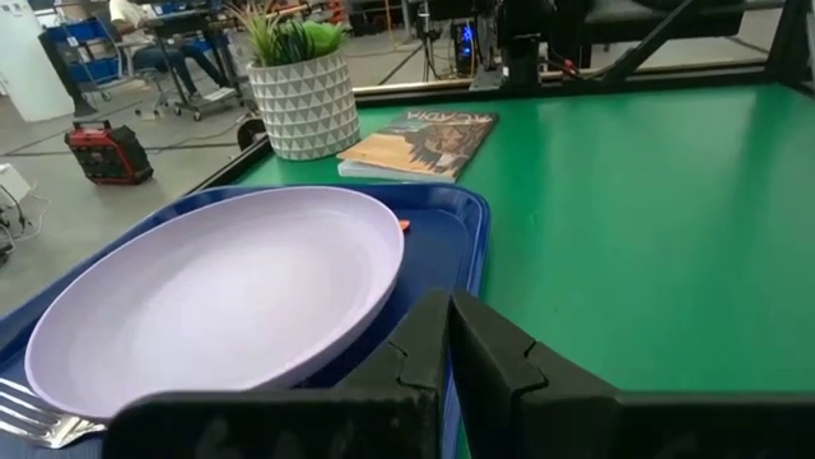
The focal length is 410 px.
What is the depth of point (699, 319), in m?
0.284
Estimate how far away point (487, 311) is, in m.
0.090
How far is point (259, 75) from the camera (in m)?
0.566
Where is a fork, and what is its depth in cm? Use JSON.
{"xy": [55, 429], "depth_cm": 27.1}
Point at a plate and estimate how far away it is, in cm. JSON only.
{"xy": [233, 298], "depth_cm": 36.2}
